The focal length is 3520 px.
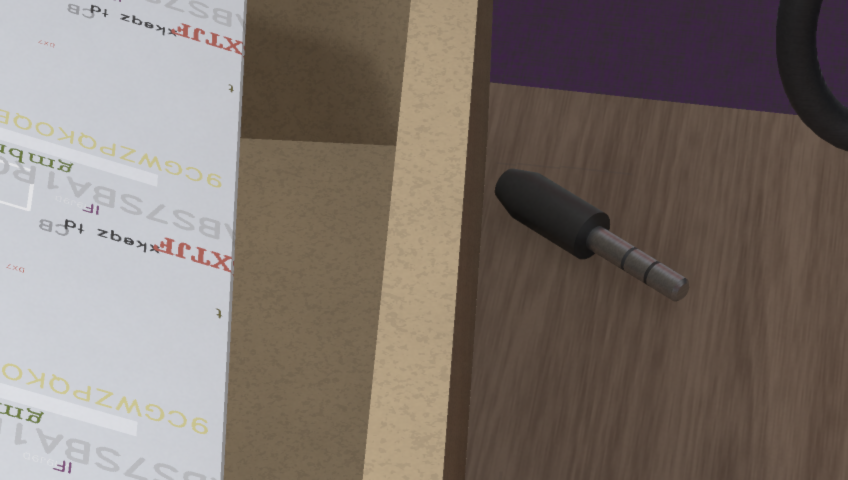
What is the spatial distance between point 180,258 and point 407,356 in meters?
0.087

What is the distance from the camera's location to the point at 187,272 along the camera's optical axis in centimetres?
63.9

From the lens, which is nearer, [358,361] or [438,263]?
[438,263]

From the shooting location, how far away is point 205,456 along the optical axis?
1.958 feet

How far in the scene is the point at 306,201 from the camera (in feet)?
2.878

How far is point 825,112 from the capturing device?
0.856 m

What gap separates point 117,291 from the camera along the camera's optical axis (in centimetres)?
62.6

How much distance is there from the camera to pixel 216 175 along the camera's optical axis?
26.29 inches

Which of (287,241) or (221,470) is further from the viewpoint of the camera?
(287,241)

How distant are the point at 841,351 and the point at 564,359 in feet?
0.218

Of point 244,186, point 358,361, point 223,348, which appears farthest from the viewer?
point 244,186

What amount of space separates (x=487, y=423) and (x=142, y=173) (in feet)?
0.588

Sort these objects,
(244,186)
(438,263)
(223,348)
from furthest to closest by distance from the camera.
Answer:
1. (244,186)
2. (223,348)
3. (438,263)

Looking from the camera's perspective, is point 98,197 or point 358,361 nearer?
point 98,197

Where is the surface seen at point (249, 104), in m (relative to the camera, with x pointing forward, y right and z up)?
(0.891, -0.044, 0.034)

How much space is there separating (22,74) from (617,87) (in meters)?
1.745

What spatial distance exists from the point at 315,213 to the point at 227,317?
24.2 centimetres

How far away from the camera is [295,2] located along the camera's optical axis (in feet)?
2.860

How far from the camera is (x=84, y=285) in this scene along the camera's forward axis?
0.624 m

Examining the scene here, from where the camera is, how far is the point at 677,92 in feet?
7.873

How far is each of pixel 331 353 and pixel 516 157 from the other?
0.095 metres

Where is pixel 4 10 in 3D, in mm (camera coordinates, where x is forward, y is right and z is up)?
(687, -82, 45)

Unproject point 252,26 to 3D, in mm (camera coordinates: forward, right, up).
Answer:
(877, -43, 53)
